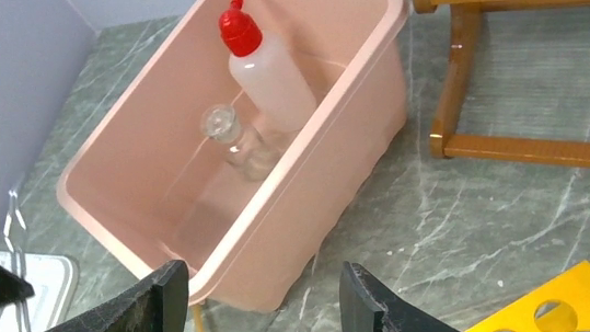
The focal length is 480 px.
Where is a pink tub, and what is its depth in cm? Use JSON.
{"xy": [151, 190], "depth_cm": 49.9}
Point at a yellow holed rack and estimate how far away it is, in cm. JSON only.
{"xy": [574, 305], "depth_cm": 26.6}
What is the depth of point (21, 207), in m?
0.69
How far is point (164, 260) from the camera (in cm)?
42.5
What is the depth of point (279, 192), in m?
0.33
